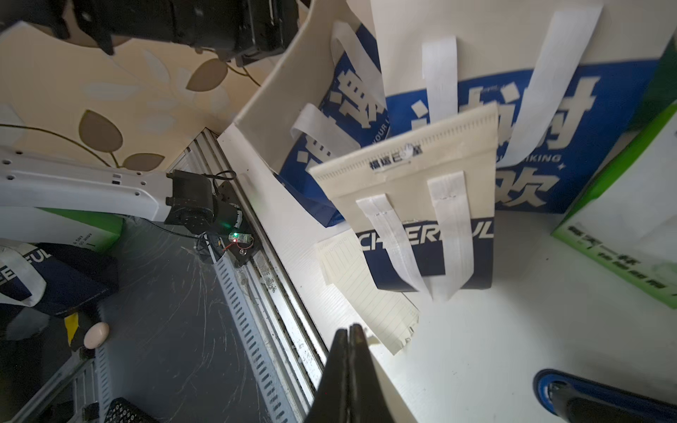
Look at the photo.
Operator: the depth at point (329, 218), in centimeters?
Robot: 40.9 centimeters
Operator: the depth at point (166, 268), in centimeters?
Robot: 57.5 centimeters
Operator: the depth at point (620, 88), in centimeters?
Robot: 17.5 centimeters
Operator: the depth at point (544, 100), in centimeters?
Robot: 19.4 centimeters
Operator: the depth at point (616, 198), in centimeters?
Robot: 19.1 centimeters
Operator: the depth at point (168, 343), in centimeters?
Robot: 50.3 centimeters
